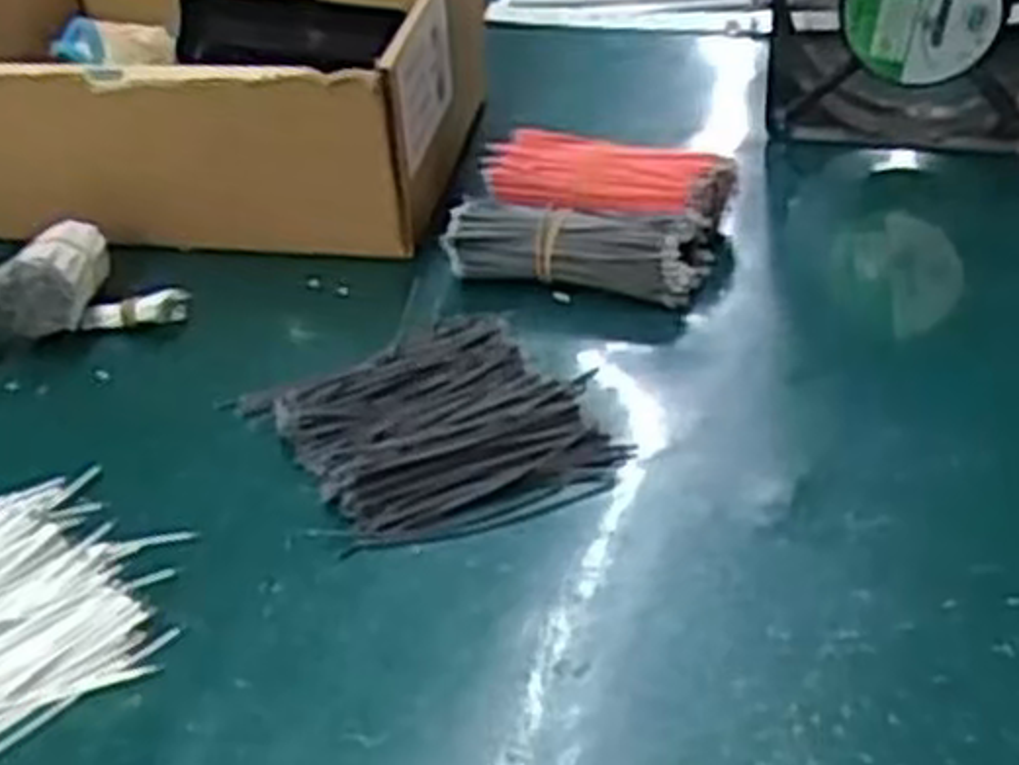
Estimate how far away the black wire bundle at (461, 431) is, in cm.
49.0
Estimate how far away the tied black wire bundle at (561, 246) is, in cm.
55.2
